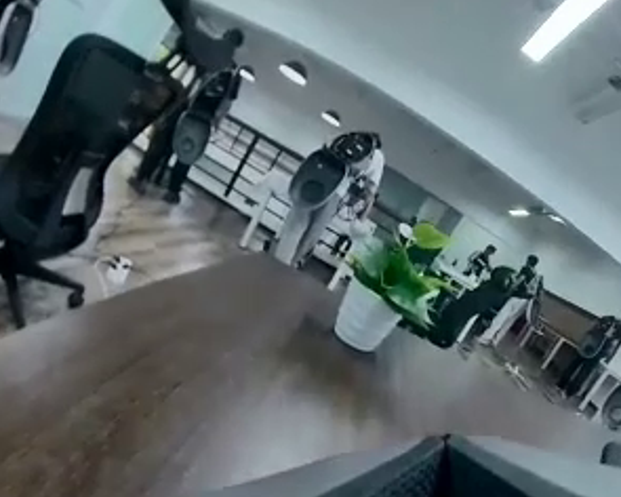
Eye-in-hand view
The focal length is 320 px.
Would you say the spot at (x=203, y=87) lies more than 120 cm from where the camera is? yes
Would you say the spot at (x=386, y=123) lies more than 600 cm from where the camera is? no
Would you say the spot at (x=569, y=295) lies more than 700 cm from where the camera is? no
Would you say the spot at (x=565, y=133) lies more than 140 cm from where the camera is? yes
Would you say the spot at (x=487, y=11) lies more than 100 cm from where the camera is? yes
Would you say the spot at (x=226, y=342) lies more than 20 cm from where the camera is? yes
